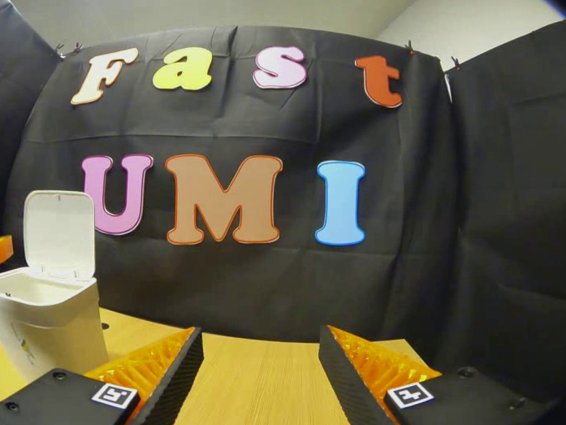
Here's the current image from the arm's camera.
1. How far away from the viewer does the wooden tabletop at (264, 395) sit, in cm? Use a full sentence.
Looking through the camera, the wooden tabletop at (264, 395) is about 44 centimetres away.
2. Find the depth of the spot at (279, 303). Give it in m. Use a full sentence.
The estimated depth of the spot at (279, 303) from the camera is 0.79 metres.
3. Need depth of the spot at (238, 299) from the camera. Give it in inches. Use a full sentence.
The camera sees the spot at (238, 299) at a depth of 31 inches.
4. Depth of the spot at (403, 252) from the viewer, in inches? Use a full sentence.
The camera is separated from the spot at (403, 252) by 31 inches.
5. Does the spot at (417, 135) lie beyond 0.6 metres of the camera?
Yes
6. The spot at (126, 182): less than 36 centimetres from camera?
No
